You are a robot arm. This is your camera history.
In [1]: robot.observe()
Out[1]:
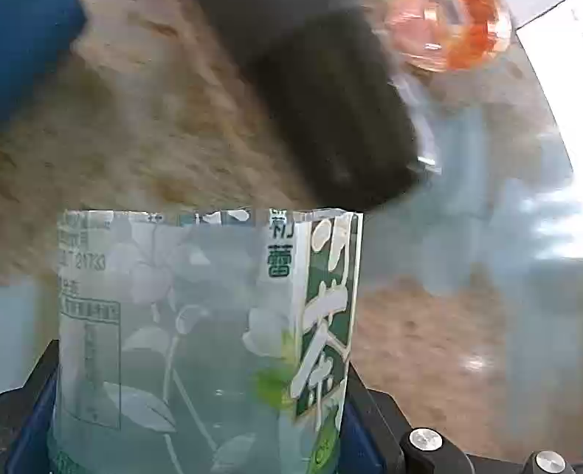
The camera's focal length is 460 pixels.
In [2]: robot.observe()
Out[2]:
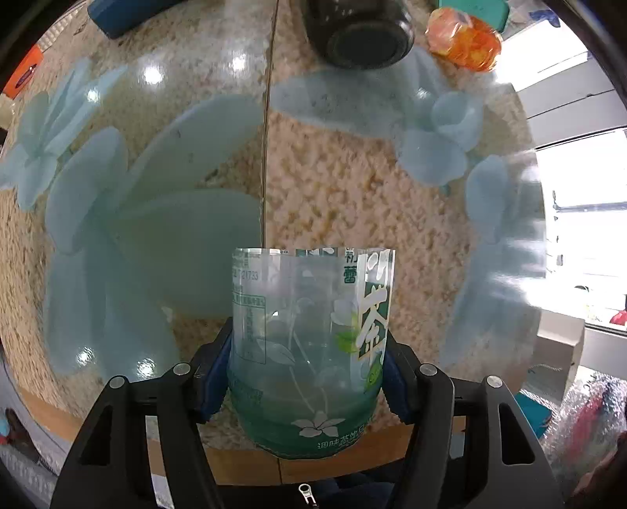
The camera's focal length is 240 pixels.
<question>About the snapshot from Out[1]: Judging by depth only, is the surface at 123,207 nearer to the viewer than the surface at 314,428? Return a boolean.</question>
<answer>false</answer>
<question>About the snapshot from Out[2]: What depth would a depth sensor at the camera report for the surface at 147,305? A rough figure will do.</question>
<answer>11 centimetres</answer>
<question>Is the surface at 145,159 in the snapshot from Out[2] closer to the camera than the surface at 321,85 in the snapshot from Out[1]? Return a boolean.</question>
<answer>true</answer>
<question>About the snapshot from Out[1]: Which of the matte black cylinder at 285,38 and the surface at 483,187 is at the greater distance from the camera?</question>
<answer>the surface at 483,187</answer>
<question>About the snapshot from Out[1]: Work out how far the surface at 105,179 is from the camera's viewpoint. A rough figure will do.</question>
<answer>16 centimetres</answer>
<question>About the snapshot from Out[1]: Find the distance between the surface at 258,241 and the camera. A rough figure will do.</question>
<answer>6 centimetres</answer>
